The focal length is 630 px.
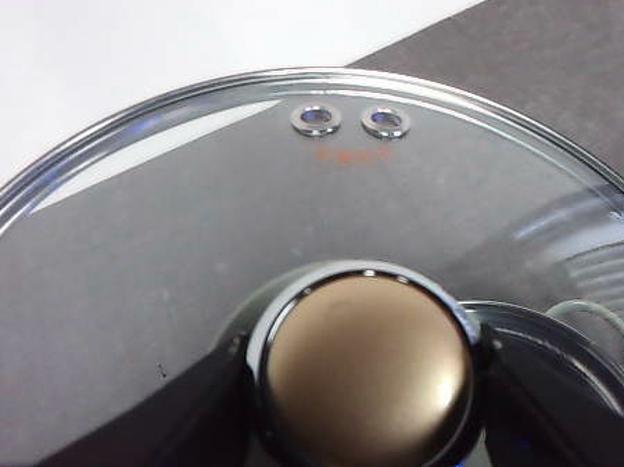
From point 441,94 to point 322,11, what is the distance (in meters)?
0.61

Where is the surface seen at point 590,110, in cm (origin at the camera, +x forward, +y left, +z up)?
(71.3, -32.5, 14.5)

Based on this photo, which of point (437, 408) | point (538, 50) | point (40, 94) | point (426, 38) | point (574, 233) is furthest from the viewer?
point (426, 38)

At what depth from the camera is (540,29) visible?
2.633 feet

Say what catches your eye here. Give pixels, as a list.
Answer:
- glass lid (190, 205)

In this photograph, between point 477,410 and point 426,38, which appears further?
point 426,38

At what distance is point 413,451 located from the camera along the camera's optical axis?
0.335 ft

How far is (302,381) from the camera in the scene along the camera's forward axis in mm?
106

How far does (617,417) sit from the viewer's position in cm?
8.8

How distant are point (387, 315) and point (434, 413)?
0.02 meters

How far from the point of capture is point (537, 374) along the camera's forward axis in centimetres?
10.3

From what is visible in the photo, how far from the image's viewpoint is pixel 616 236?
0.627 feet

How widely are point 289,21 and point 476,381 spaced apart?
2.314 feet

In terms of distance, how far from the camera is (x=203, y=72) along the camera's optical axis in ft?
2.50

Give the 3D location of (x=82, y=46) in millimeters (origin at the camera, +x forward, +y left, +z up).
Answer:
(675, 237, 195)

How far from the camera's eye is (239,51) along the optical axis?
29.92 inches
